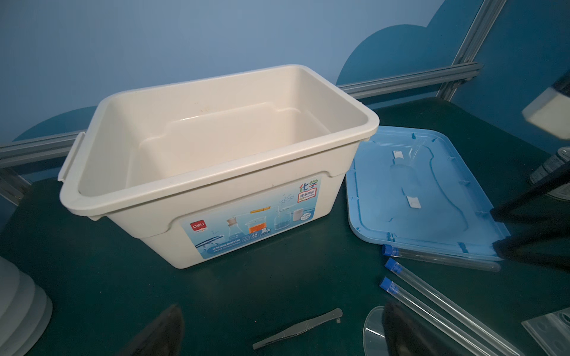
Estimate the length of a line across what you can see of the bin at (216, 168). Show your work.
True size ≈ 29.6 cm
Edge pixels: (59, 195), (358, 146)
Size in pixels = sqrt((358 - 59)^2 + (195 - 146)^2) = 303 px
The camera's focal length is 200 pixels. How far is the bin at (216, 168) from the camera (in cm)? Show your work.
Depth = focal length * true size / size in pixels = 200 * 29.6 / 303 = 19.5 cm
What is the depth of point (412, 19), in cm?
48.7
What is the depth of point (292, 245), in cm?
32.1
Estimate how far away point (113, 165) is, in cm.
24.0
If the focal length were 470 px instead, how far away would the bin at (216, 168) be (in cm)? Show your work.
Depth = focal length * true size / size in pixels = 470 * 29.6 / 303 = 45.9 cm
